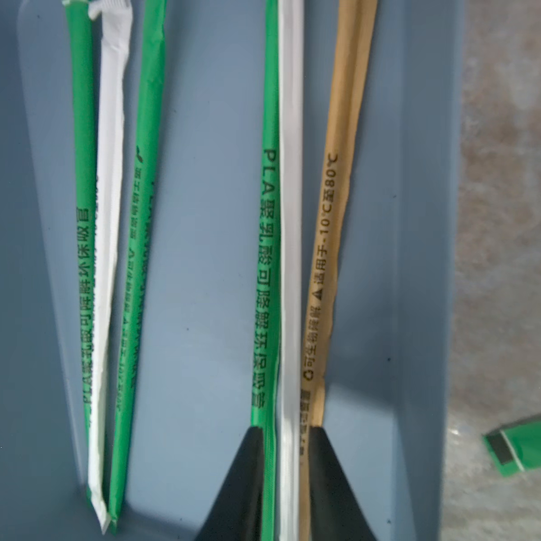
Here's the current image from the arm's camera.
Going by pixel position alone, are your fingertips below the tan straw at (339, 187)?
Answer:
yes
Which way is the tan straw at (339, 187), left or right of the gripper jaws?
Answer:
right
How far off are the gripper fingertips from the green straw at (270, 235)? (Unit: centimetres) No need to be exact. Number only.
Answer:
6
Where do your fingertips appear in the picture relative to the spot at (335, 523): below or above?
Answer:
above
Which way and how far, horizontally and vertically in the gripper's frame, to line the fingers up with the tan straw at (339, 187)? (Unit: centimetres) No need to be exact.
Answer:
right: 1 and up: 6
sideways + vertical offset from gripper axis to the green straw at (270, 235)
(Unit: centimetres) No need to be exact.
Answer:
left: 1 and up: 5
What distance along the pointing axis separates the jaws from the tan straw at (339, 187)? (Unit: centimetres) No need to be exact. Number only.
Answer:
4
